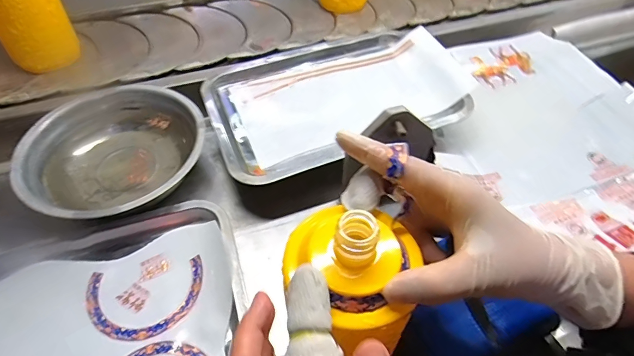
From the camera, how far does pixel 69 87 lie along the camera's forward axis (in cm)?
55.8

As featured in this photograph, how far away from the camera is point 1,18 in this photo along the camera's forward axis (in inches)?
20.19

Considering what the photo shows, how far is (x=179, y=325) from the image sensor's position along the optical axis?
379 millimetres

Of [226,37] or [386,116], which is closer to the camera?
[386,116]

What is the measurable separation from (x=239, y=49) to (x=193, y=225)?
1.040 ft

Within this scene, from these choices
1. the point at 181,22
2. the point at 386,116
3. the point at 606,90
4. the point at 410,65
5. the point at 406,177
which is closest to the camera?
the point at 406,177

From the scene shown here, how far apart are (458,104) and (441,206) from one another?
29.4 centimetres

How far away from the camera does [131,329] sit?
0.380 metres

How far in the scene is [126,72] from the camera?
1.895 ft

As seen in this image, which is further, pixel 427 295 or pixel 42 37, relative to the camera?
pixel 42 37

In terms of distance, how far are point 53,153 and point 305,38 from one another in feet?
1.270

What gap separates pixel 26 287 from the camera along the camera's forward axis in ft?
1.310

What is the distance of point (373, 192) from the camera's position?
0.266 meters

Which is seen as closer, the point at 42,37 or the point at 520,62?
the point at 42,37

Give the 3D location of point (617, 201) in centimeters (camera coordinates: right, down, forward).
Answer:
(36.4, 2.9, 48.2)

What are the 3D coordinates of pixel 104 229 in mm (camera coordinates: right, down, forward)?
(-234, 57, 440)

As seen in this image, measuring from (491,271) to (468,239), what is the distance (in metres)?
0.022

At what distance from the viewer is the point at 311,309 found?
0.212 m

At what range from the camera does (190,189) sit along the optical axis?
1.616ft

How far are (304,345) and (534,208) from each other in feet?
1.248

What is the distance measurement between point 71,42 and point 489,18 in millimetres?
677

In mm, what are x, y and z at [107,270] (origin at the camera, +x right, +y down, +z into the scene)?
(-218, 96, 415)

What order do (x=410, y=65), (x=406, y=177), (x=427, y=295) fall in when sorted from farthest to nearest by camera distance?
1. (x=410, y=65)
2. (x=406, y=177)
3. (x=427, y=295)
